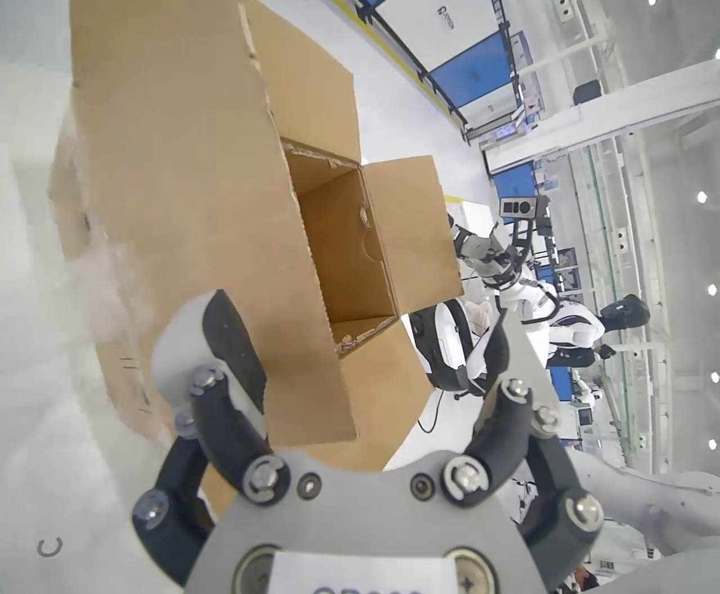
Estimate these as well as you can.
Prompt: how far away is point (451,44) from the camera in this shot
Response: 114.1 in

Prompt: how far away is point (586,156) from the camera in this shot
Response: 200.6 in

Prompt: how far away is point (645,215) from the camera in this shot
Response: 190.5 in

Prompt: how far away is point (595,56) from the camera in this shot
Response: 169.0 in

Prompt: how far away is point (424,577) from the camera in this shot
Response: 1.8 in

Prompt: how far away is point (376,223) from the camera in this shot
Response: 15.7 in

